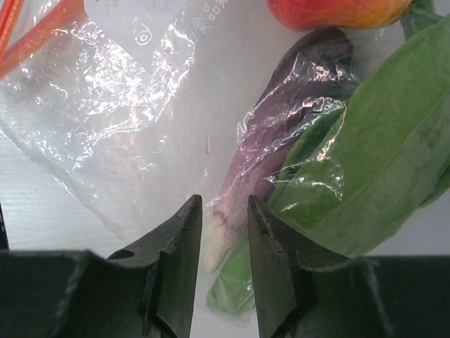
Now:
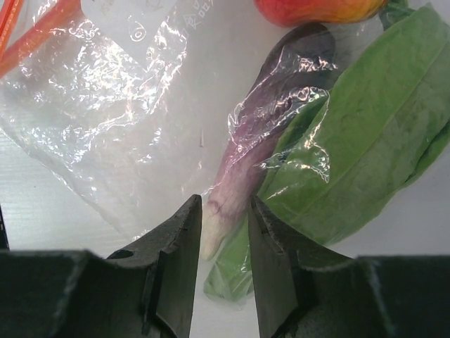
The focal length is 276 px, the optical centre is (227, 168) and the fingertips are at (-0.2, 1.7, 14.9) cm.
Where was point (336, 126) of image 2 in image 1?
[352, 140]
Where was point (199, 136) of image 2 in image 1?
[205, 143]
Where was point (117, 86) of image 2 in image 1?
[121, 91]
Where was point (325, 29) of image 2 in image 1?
[344, 36]
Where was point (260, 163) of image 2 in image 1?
[269, 176]
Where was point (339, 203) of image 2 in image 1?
[353, 221]
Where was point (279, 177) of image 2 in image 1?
[289, 191]
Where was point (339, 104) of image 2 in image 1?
[356, 117]
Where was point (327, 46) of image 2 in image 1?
[345, 53]
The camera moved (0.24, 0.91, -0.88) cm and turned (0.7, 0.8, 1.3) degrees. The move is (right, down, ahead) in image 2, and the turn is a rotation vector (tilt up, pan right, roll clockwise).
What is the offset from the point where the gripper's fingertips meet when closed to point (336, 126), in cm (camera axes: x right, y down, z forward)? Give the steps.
Match in image 1: (352, 140)
Lens distortion: small
Without the rotation = (352, 140) rotated by (-0.7, -0.8, -1.3) degrees = (347, 141)
Disparity in y = 141 - 126 = 15 px
Pixels from centre = 141 - 168 = -27 px
Depth = (focal length · move down - pixels from centre · move ahead) / disparity = (276 · 0.91 - (-27) · (-0.88)) / 15 = (251.16 - 23.76) / 15 = 227.4 / 15 = 15.2 cm
Right of the camera = (x - centre x) · depth / focal length = (336 - 227) · 15.2 / 276 = 6.0 cm
Down from the camera = (y - centre y) · depth / focal length = (126 - 168) · 15.2 / 276 = -2.3 cm
From the fingertips = (right, down, depth) - fingertips = (6.0, -2.3, 15.2) - (-0.2, 1.7, 14.9) = (6.2, -4.0, 0.3) cm
Between the fingers? no
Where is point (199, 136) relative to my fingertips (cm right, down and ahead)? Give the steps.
Match in image 1: (205, 143)
Lens distortion: small, but there's too little parallax to triangulate reliably
Depth by eye ≈ 21.4 cm
Right of the camera = (x - centre x) · depth / focal length = (199 - 227) · 21.4 / 276 = -2.2 cm
Down from the camera = (y - centre y) · depth / focal length = (136 - 168) · 21.4 / 276 = -2.5 cm
From the fingertips = (right, down, depth) - fingertips = (-2.2, -2.5, 21.4) - (-0.2, 1.7, 14.9) = (-2.0, -4.2, 6.5) cm
Between the fingers? no
